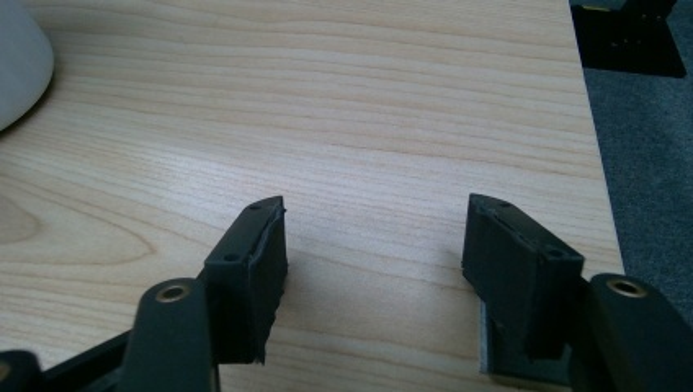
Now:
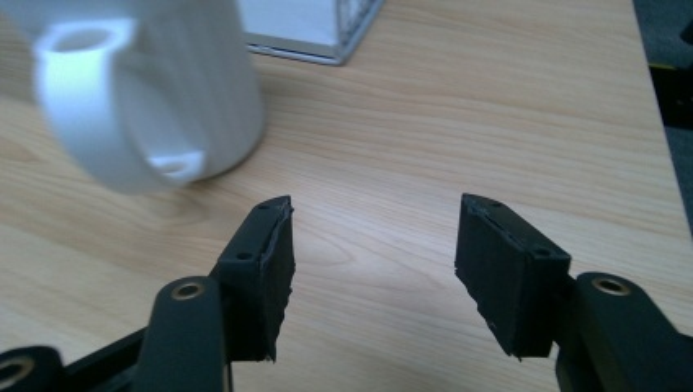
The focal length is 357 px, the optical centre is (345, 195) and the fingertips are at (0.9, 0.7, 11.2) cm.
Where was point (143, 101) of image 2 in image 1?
out of view
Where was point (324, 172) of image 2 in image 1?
[135, 131]
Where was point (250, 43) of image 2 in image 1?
out of view
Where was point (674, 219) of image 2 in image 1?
[585, 155]
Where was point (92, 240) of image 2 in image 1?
out of view
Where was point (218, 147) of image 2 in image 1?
out of view
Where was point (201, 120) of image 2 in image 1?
out of view
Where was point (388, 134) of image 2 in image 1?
[231, 75]
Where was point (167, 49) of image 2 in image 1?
out of view
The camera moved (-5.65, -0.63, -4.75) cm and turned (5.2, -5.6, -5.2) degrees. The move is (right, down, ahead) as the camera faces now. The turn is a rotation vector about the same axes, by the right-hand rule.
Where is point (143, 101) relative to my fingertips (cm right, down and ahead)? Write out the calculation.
In image 1: out of view, so can't triangulate
Depth by eye ≈ 15.1 cm
Right of the camera = (x − centre x) × depth / focal length = (143 − 345) × 15.1 / 357 = -8.5 cm
Down from the camera = (y − centre y) × depth / focal length = (101 − 195) × 15.1 / 357 = -4.0 cm
From the fingertips = (right, down, depth) − fingertips = (-8.5, -4.0, 15.1) − (0.9, 0.7, 11.2) = (-9.4, -4.7, 3.9) cm
Between the fingers? no
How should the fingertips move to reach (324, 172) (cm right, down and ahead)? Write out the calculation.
In image 1: (135, 131)
Lens distortion: small
With the camera's turn undone = (135, 131) rotated by (-5.2, 5.6, 5.2) degrees = (187, 150)
Shift in x = 187 − 324 = -137 px
Pixels from centre = 187 − 345 = -158 px
Depth = (focal length × move right − pixels from centre × move ahead) / shift = (357 × (-5.65) − (-158) × (-4.75)) / (-137) = (-2017.05 − 750.5) / (-137) = -2767.55 / (-137) = 20.2 cm
Right of the camera = (x − centre x) × depth / focal length = (324 − 345) × 20.2 / 357 = -1.2 cm
Down from the camera = (y − centre y) × depth / focal length = (172 − 195) × 20.2 / 357 = -1.3 cm
From the fingertips = (right, down, depth) − fingertips = (-1.2, -1.3, 20.2) − (0.9, 0.7, 11.2) = (-2.1, -2.0, 9.0) cm
Between the fingers? no
